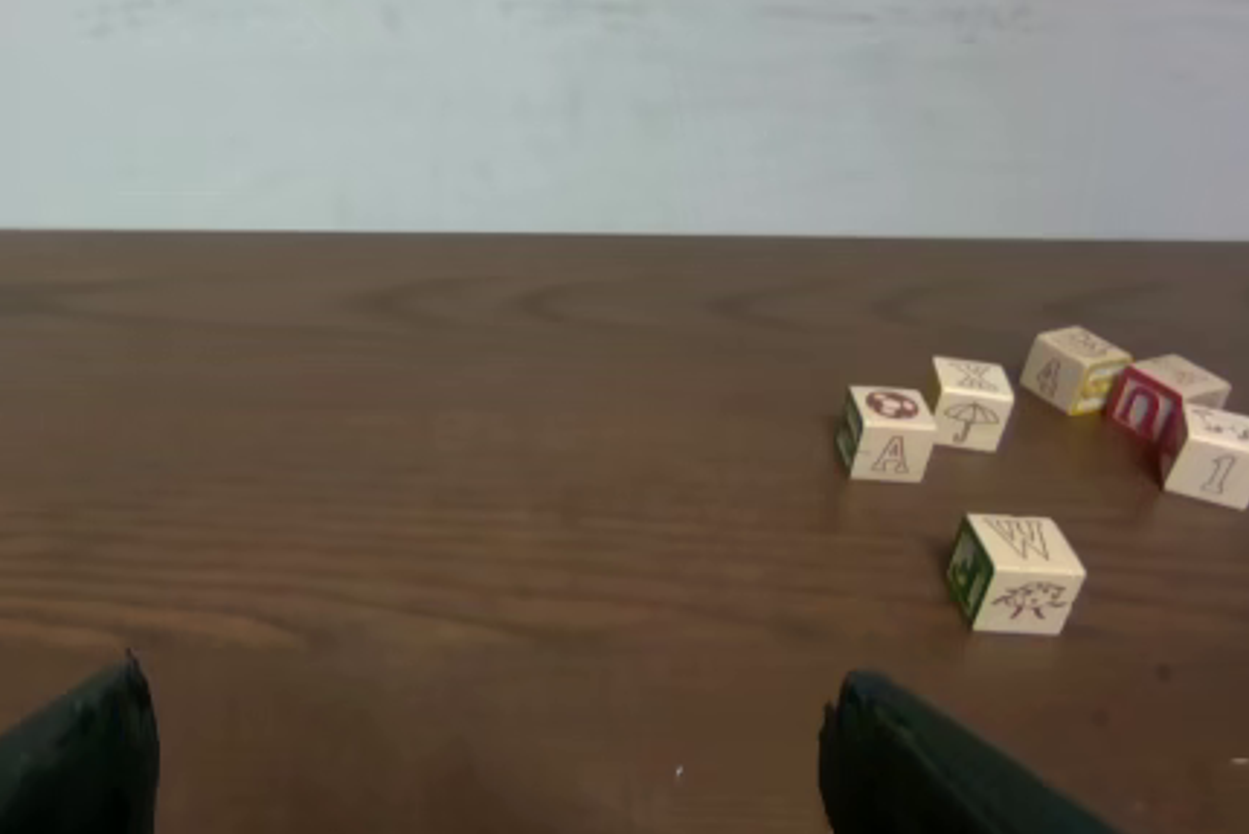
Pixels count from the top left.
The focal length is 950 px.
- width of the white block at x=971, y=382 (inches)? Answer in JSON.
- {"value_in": 1.2}
